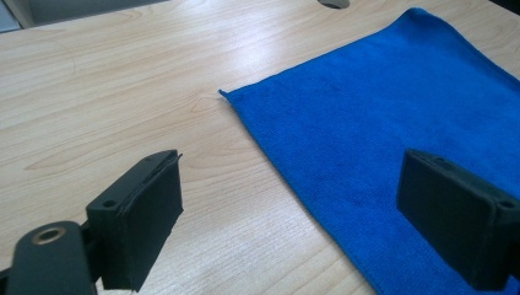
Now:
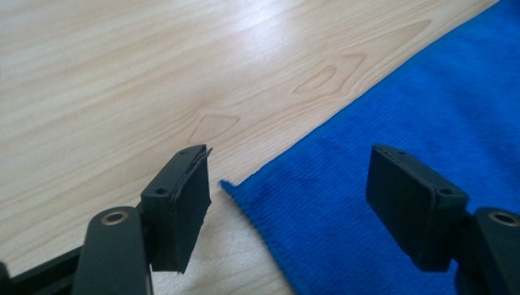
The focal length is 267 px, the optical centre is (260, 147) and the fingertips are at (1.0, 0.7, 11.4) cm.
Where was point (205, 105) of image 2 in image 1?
[202, 91]
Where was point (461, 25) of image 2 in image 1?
[368, 36]
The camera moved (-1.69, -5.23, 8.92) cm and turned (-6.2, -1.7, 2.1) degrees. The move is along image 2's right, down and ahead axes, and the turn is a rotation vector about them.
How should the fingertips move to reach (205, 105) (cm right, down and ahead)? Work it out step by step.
Match in image 1: (202, 91)
Lens distortion: small
Without the rotation = (202, 91) rotated by (6.2, 1.7, -2.1) degrees = (206, 63)
Disparity in y = 63 - 105 = -42 px
Pixels from centre = 63 - 147 = -84 px
Depth = (focal length * move down - pixels from centre * move ahead) / disparity = (267 * (-5.23) - (-84) * 8.92) / (-42) = (-1396.41 - (-749.28)) / (-42) = -647.13 / (-42) = 15.4 cm
Right of the camera = (x - centre x) * depth / focal length = (205 - 260) * 15.4 / 267 = -3.2 cm
Down from the camera = (y - centre y) * depth / focal length = (105 - 147) * 15.4 / 267 = -2.4 cm
Offset = (right, down, depth) - fingertips = (-3.2, -2.4, 15.4) - (1.0, 0.7, 11.4) = (-4.2, -3.1, 4.0) cm
Would closing now pinch that exact spot? no
